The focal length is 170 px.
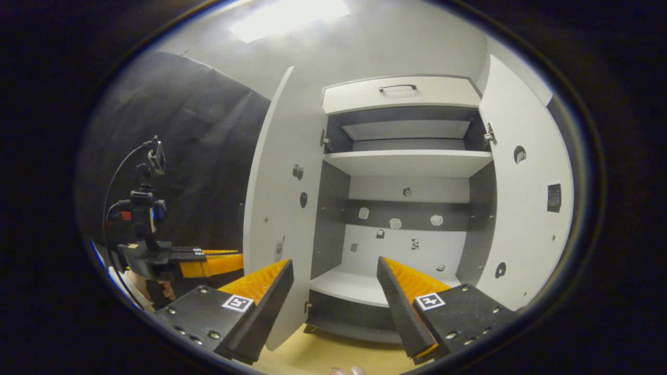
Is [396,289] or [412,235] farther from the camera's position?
[412,235]

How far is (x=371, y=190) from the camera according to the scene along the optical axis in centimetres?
65.1

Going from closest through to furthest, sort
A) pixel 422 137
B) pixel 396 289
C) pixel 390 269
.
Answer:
1. pixel 396 289
2. pixel 390 269
3. pixel 422 137

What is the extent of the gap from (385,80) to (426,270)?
727mm

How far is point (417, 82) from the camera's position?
0.317 meters

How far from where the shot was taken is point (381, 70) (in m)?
0.377

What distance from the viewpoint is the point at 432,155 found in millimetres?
349

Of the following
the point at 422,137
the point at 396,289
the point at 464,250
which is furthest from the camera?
the point at 422,137

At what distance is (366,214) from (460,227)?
1.241ft

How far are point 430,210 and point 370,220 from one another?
23.6 cm

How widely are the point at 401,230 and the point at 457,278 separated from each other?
1.071 feet

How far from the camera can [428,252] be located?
0.504 m

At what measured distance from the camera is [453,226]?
47.9 cm

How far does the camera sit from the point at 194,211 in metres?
0.526

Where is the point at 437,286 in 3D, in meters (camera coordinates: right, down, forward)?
(0.072, 0.075, 0.081)

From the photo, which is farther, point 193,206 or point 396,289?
point 193,206

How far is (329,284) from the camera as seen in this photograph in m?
0.467

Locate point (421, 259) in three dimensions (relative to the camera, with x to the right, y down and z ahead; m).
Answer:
(0.322, 0.282, 0.510)

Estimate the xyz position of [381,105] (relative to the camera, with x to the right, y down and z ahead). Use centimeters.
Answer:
(12.0, -25.0, 36.7)

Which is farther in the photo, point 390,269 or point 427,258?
point 427,258

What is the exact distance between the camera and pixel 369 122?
508 millimetres

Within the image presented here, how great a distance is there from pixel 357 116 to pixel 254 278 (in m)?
0.514

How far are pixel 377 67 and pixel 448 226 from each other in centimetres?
66.2
